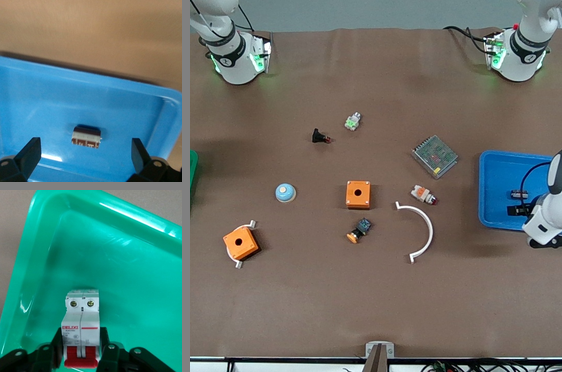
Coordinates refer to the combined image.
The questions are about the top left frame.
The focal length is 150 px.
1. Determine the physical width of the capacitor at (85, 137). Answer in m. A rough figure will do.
Best guess: 0.05 metres.
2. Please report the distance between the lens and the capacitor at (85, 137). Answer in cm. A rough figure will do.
Close to 26 centimetres.
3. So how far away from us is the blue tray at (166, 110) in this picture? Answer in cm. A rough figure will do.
The blue tray at (166, 110) sits about 24 centimetres away.
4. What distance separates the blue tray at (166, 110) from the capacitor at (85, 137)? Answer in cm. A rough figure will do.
Just about 14 centimetres.
